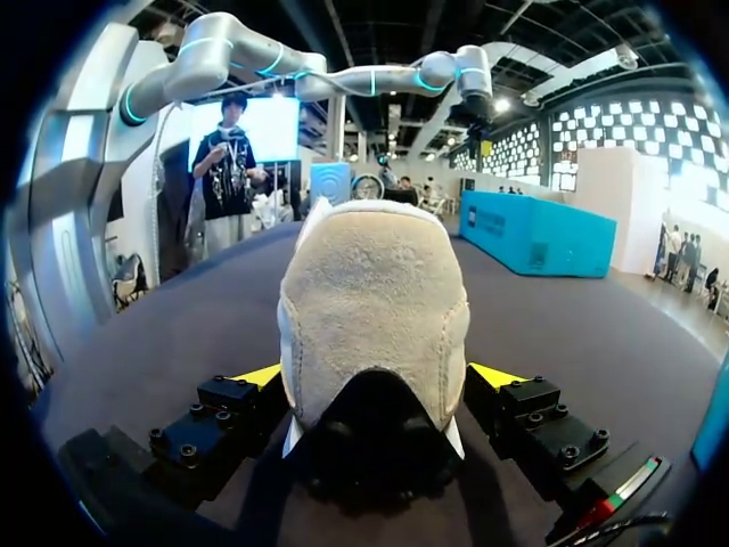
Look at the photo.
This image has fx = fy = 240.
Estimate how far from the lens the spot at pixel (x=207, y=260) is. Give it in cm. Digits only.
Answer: 42.1
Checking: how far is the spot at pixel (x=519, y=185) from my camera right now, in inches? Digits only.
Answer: 220.0
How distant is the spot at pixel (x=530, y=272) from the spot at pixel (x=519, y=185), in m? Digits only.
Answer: 6.922
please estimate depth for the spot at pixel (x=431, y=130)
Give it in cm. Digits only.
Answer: 638.8
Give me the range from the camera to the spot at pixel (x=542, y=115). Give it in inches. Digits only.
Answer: 166.7
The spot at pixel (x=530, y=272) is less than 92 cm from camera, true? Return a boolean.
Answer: true
